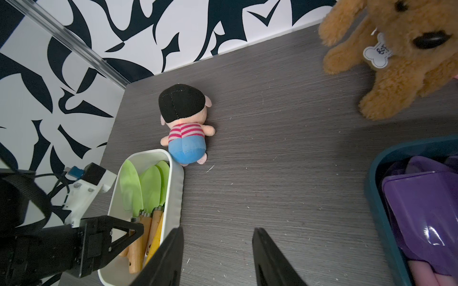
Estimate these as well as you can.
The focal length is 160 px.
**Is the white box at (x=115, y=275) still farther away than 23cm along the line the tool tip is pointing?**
no

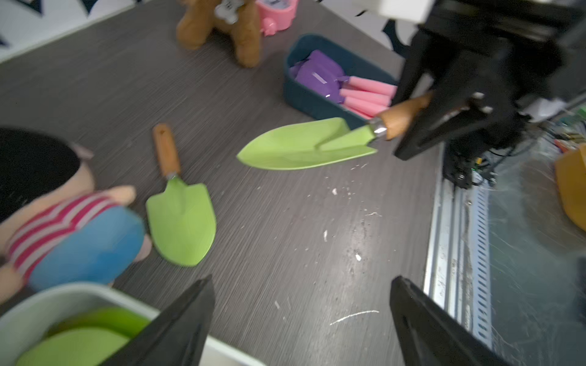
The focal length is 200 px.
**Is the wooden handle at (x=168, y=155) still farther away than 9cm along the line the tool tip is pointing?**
yes

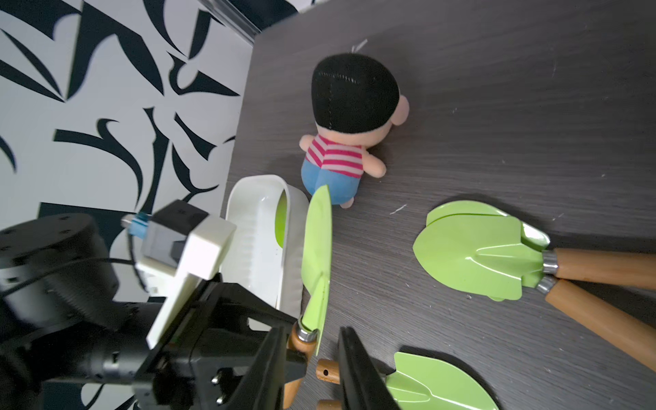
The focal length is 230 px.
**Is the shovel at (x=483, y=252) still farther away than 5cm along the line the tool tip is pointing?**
yes

